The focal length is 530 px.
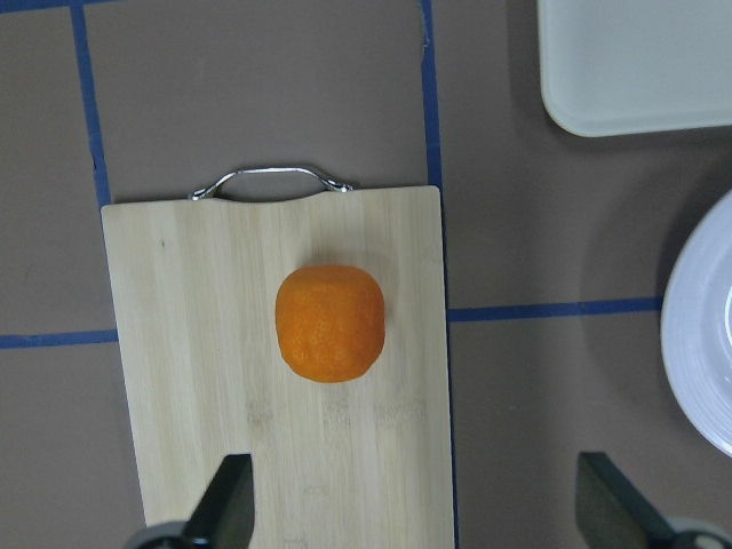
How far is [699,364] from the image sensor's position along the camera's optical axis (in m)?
0.36

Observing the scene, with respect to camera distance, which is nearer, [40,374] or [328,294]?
[328,294]

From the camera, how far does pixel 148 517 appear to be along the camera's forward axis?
419 millimetres

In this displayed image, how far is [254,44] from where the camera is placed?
14.11 inches

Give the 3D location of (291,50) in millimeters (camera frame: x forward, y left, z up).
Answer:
(358, 53, 152)

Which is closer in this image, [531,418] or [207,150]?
[207,150]

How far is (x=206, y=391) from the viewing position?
1.293ft

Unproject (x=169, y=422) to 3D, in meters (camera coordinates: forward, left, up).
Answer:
(0.401, 0.150, -0.110)

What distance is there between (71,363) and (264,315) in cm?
16.3

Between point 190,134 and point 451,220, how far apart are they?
0.19 metres

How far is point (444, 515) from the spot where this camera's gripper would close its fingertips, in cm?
27.7

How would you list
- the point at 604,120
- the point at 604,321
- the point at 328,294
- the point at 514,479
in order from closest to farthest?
1. the point at 328,294
2. the point at 604,120
3. the point at 604,321
4. the point at 514,479

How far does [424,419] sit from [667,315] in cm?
17.8

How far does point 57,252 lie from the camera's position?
393mm

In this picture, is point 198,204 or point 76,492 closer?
point 198,204

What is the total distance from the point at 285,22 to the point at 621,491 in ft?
1.12

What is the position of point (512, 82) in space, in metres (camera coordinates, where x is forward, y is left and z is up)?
(0.354, -0.096, 0.129)

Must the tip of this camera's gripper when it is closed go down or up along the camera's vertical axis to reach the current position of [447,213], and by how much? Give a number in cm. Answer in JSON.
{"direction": "up", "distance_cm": 10.2}

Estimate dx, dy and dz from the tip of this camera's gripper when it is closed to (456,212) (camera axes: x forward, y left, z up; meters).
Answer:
(0.212, -0.049, 0.103)

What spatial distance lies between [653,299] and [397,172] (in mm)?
203

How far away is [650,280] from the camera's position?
374 millimetres

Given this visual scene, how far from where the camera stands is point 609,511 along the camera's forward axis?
12.5 centimetres

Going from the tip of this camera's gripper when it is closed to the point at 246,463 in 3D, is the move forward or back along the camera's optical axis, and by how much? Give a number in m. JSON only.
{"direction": "back", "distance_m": 0.018}

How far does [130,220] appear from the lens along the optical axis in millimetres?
371

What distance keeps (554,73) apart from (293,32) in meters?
0.17

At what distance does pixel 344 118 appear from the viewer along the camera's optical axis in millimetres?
364

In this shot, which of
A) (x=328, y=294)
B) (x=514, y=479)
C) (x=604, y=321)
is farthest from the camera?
(x=514, y=479)
